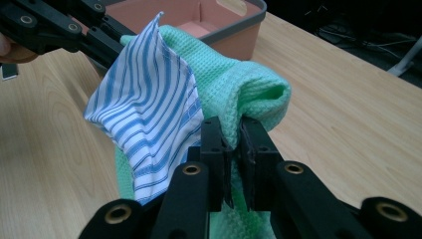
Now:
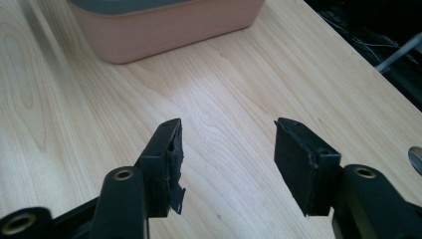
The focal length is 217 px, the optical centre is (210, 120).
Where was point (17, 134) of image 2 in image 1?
[72, 187]
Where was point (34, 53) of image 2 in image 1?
[78, 120]
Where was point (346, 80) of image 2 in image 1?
[353, 85]
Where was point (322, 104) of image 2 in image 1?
[333, 112]
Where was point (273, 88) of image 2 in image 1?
hidden
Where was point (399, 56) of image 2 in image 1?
[419, 48]
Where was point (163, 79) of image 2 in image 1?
hidden
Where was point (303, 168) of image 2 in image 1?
on the gripper
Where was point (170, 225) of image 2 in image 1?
out of view
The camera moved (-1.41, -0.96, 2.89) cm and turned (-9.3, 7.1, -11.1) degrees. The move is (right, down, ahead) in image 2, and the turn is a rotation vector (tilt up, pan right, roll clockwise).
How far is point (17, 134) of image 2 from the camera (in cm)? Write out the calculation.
In image 1: (72, 187)
Lens distortion: small
Without the rotation = (72, 187) rotated by (9.3, -7.1, 11.1) degrees = (28, 123)
Disparity in x = 28 - 17 = 11 px
Pixels from centre = 28 - 210 = -182 px
Depth = (focal length * move right - pixels from centre * move ahead) / disparity = (217 * (-1.41) - (-182) * 2.89) / 11 = (-305.97 - (-525.98)) / 11 = 220.01 / 11 = 20.0 cm
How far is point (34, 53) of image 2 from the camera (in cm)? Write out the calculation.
In image 1: (78, 120)
Lens distortion: small
Without the rotation = (78, 120) rotated by (9.3, -7.1, 11.1) degrees = (41, 52)
Disparity in x = 41 - 34 = 7 px, too small to triangulate
Depth ~ 24.1 cm
